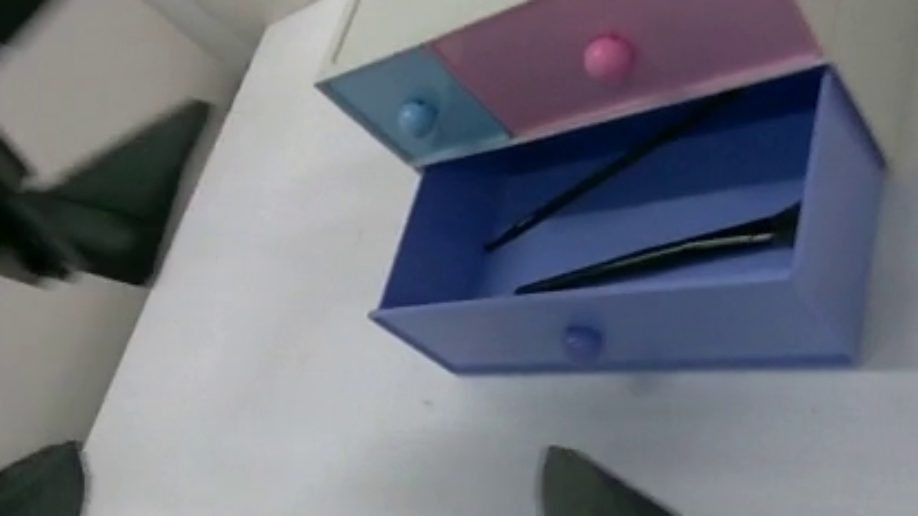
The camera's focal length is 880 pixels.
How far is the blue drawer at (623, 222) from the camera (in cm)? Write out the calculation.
Real span ≈ 22.9 cm
Edges: (405, 228), (876, 216)
Span in the image = √((876 - 405)² + (228 - 216)²) = 471 px
Depth = focal length × real span / span in the image = 880 × 22.9 / 471 = 42.8 cm
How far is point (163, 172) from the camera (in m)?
0.34
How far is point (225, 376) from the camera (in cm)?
70.3
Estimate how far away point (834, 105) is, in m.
0.34
